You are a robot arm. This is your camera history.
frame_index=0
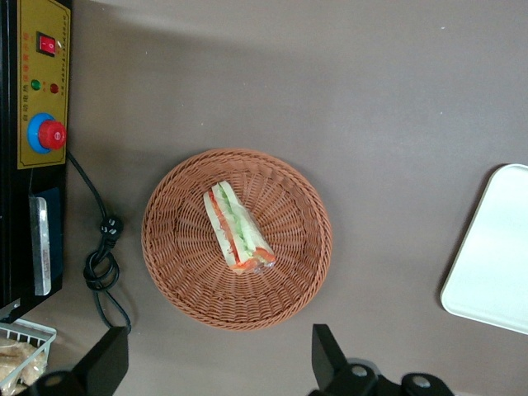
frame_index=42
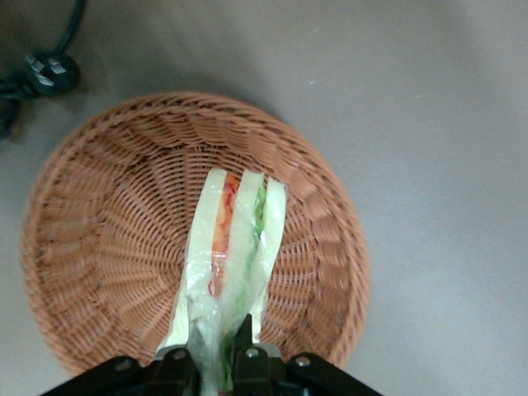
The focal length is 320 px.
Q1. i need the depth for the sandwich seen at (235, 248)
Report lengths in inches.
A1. 6.0 inches

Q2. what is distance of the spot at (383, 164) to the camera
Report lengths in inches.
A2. 11.1 inches

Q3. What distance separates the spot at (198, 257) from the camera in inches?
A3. 6.0 inches

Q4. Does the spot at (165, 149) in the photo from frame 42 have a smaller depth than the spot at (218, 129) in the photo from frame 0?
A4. yes

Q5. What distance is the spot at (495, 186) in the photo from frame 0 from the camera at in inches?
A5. 19.8 inches

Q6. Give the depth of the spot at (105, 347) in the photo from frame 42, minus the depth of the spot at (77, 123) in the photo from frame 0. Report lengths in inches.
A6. -8.5 inches

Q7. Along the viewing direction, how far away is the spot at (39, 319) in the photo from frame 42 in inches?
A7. 11.0 inches

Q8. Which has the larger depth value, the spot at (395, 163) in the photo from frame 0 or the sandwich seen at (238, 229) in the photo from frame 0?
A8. the spot at (395, 163) in the photo from frame 0

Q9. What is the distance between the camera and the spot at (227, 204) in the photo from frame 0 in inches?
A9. 18.6 inches

